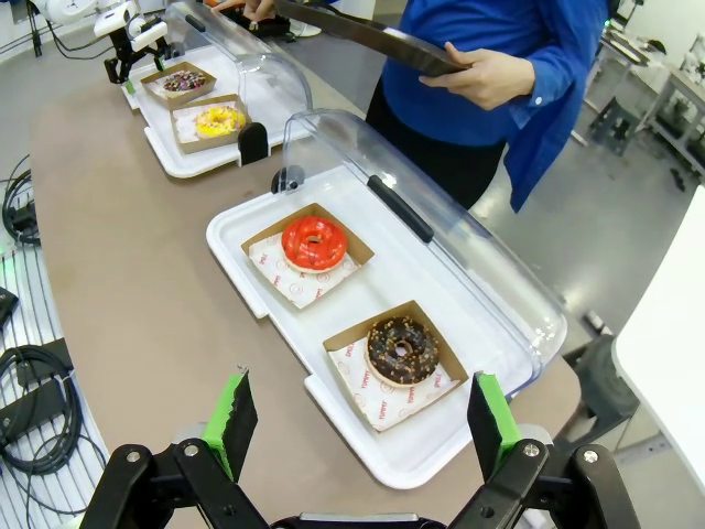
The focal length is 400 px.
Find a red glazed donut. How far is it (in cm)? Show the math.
Pixel: (314, 243)
Edge pixels: (282, 244), (346, 244)
Apparent span = 346 - 282 = 64 px
Actual span ~ 8.9 cm
Distance = focal length * actual span / apparent span = 400 * 8.9 / 64 = 55.6 cm
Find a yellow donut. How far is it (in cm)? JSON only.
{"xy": [216, 121], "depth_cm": 68.1}
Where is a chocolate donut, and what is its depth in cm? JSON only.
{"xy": [410, 368], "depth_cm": 46.9}
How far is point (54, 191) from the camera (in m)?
0.57
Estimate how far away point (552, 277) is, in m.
1.89
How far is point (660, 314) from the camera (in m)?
0.66
